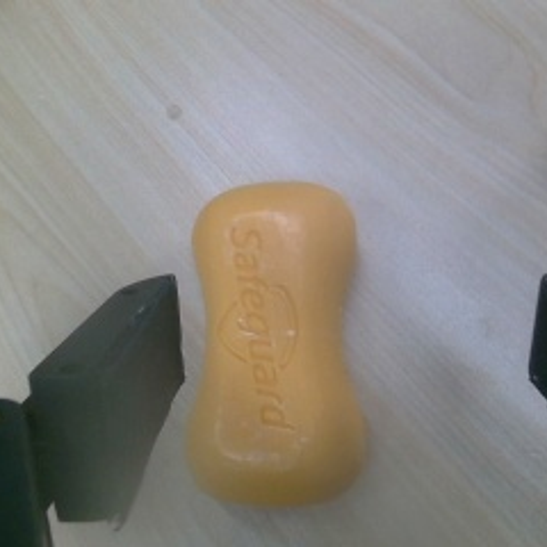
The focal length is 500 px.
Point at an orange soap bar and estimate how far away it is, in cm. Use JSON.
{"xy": [276, 436], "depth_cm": 12.6}
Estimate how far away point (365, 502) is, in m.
0.148
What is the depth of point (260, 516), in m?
0.151
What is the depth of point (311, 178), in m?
0.176
